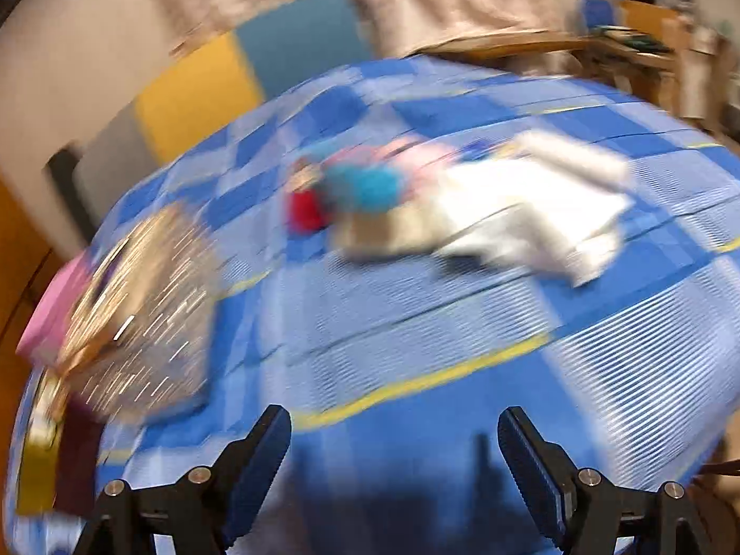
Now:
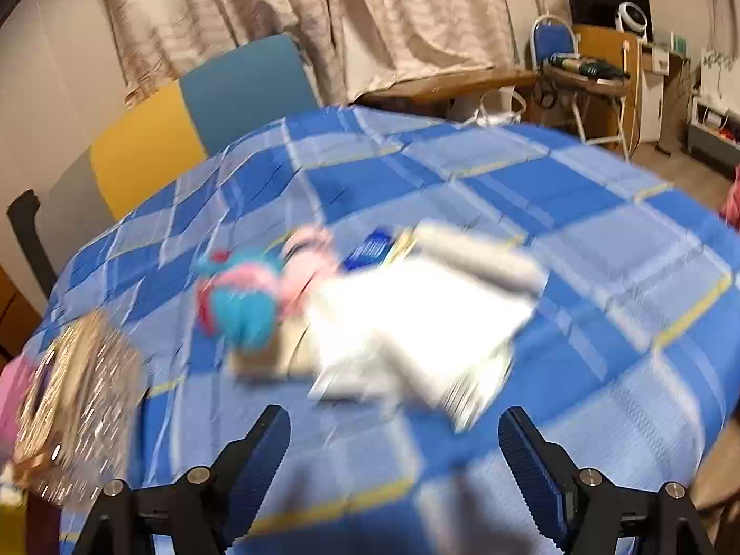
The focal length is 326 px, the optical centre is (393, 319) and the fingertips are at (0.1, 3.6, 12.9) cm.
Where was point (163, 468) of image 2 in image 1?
[253, 349]
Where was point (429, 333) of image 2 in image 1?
[555, 204]
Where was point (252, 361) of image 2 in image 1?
[366, 238]
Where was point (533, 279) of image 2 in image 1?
[629, 181]
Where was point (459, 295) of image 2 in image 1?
[567, 187]
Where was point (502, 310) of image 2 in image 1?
[605, 200]
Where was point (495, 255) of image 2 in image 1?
[597, 159]
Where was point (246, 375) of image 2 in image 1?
[356, 255]
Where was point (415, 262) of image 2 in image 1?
[524, 161]
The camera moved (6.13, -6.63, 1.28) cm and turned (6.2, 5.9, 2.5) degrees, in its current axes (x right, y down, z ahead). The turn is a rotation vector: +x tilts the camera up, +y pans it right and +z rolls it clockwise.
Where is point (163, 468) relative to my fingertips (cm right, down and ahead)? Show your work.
Match in image 1: (253, 349)
Lens distortion: too large to triangulate
Depth by eye ≈ 18.7 cm
Right of the camera ≈ -18.0 cm
Down from the camera ≈ 11.6 cm
From the fingertips = (right, down, depth) − fingertips = (-18.0, 11.6, 18.7) − (0.1, 3.6, 12.9) = (-18.1, 8.0, 5.8) cm
Between the fingers? no
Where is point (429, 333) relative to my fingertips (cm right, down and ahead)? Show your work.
Match in image 1: (555, 204)
Lens distortion: too large to triangulate
Depth by eye ≈ 18.2 cm
Right of the camera = (x − centre x) × depth ÷ focal length = (429 − 393) × 18.2 ÷ 326 = 2.0 cm
Down from the camera = (y − centre y) × depth ÷ focal length = (333 − 319) × 18.2 ÷ 326 = 0.8 cm
From the fingertips = (right, down, depth) − fingertips = (2.0, 0.8, 18.2) − (0.1, 3.6, 12.9) = (1.9, -2.8, 5.3) cm
Between the fingers? no
